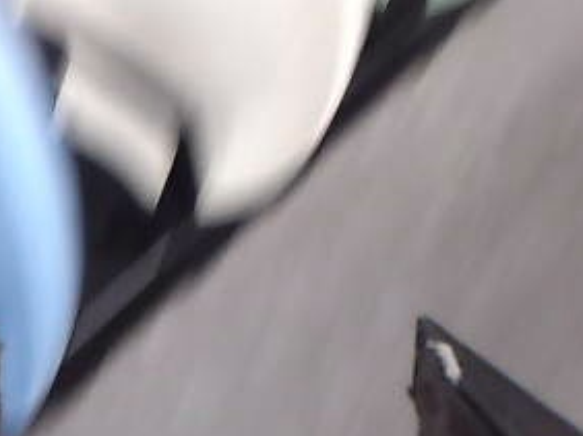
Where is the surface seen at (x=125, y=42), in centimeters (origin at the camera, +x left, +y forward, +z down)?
(7.4, 41.0, -7.8)

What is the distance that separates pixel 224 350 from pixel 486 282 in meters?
0.107

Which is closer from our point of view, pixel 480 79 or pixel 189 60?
pixel 189 60

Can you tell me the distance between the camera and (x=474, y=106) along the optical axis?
439mm

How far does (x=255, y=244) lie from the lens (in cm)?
40.8

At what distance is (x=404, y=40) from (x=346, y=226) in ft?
0.312

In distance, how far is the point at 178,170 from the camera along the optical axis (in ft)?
1.230

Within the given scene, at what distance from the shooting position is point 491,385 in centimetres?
11.2

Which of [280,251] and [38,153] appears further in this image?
[280,251]

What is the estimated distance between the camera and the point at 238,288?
1.298 ft

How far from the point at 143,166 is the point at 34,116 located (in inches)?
5.51

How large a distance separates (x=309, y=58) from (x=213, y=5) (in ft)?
0.185

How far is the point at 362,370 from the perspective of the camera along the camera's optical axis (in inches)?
14.45

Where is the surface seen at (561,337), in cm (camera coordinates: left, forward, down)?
(-9.9, 36.8, 4.4)

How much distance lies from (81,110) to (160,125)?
1.80 inches

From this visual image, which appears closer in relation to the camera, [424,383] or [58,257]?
[424,383]

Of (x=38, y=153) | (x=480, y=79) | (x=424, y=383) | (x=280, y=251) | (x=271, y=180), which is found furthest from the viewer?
(x=480, y=79)

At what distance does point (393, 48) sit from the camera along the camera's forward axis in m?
0.435

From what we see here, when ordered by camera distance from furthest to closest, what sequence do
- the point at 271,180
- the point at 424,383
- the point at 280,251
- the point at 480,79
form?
the point at 480,79
the point at 280,251
the point at 271,180
the point at 424,383

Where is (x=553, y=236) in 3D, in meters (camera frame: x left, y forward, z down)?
(-0.105, 0.393, 0.007)

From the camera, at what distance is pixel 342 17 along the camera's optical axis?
32.5 centimetres

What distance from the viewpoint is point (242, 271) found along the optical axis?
0.400 metres

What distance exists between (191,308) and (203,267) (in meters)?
0.018
